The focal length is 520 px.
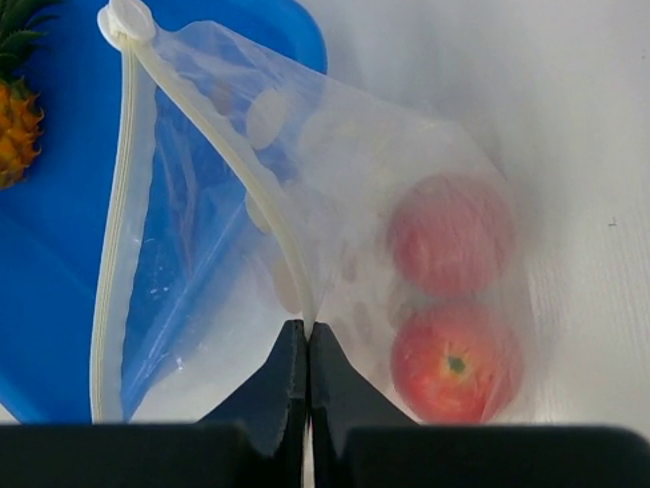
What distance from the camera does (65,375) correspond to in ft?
1.18

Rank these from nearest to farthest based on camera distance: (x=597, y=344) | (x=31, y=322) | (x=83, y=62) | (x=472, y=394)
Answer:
(x=472, y=394) < (x=597, y=344) < (x=31, y=322) < (x=83, y=62)

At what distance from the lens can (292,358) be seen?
0.366 feet

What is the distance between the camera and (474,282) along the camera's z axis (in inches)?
13.87

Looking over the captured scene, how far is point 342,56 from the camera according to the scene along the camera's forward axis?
0.39m

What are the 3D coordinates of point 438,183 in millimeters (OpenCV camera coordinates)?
(78, -41, 363)

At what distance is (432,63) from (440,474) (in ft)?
1.23

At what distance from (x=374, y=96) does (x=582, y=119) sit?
139mm

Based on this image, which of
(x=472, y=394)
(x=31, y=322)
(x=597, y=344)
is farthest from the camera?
(x=31, y=322)

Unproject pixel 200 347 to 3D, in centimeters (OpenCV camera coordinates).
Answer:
(-10.3, 8.5, 42.5)

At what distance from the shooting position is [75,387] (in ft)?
1.16

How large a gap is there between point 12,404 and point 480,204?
0.34 m

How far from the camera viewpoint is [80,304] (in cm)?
43.6

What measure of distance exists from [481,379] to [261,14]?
0.774 ft

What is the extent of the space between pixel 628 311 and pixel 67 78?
19.00 inches

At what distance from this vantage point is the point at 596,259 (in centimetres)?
34.0

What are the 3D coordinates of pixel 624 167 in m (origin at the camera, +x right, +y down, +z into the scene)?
(0.190, -0.049, 0.336)

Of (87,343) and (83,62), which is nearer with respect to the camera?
(87,343)

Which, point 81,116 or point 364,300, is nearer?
point 364,300

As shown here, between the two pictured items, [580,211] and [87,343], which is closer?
[580,211]

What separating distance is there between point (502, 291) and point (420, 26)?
194mm

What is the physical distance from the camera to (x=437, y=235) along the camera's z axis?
13.87 inches

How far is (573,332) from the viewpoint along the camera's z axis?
344 mm
